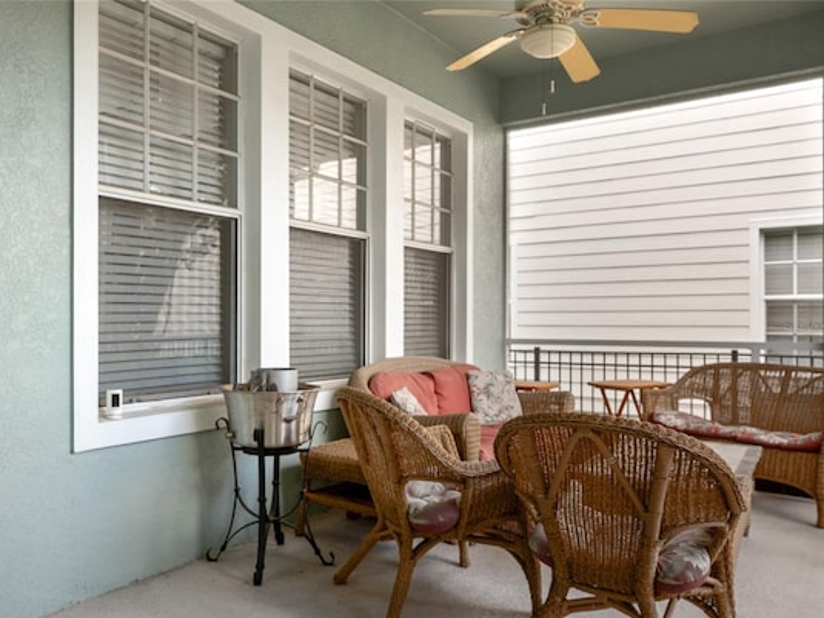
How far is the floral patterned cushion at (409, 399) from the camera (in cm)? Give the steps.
Endpoints: (397, 389), (422, 416)
Real span ~ 20.4 cm
Span in the image = sqrt((422 - 397)**2 + (416 - 389)**2) = 37 px
Focal length ~ 650 px
Depth = focal length * real span / span in the image = 650 * 20.4 / 37 = 358.4 cm
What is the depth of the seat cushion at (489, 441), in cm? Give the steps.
Endpoints: (490, 425), (489, 460)
Real span ~ 20.0 cm
Span in the image = sqrt((490 - 489)**2 + (460 - 425)**2) = 35 px
Depth = focal length * real span / span in the image = 650 * 20.0 / 35 = 371.4 cm
